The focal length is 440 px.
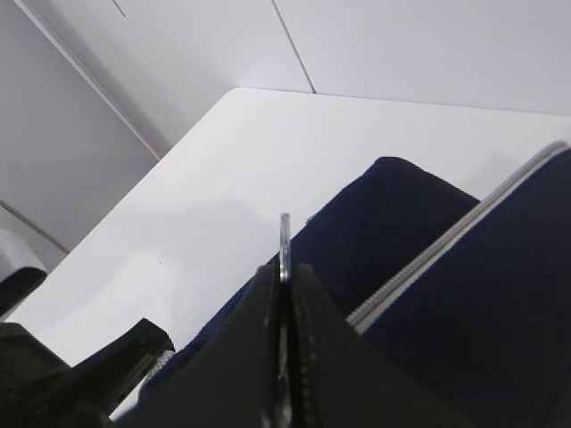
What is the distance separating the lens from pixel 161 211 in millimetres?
687

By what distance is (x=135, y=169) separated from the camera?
148.1cm

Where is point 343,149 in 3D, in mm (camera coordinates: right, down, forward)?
(76, -66, 599)

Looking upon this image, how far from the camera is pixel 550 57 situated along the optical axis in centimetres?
42.6

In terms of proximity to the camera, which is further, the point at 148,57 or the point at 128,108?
the point at 128,108

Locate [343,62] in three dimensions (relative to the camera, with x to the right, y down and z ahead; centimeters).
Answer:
(7.8, -18.9, 61.3)

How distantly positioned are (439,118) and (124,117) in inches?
44.53

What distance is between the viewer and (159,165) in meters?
0.783

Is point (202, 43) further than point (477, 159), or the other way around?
point (202, 43)

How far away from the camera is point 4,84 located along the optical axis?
3.723ft

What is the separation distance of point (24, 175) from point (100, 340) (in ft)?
2.694

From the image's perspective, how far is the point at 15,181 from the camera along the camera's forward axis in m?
1.165

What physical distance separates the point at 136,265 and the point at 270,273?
565 mm

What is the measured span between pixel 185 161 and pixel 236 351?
706 mm

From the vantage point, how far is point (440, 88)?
1.786ft

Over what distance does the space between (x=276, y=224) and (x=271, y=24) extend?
302mm

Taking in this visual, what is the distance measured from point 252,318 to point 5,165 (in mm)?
1287

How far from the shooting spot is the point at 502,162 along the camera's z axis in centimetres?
47.1

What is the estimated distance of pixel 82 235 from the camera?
4.353 ft

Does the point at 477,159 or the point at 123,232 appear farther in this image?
the point at 123,232

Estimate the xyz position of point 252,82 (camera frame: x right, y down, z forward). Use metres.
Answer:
(-0.064, -0.213, 0.808)

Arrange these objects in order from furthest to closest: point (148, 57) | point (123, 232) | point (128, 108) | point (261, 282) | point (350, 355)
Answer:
1. point (128, 108)
2. point (148, 57)
3. point (123, 232)
4. point (261, 282)
5. point (350, 355)

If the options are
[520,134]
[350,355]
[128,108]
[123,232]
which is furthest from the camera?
[128,108]
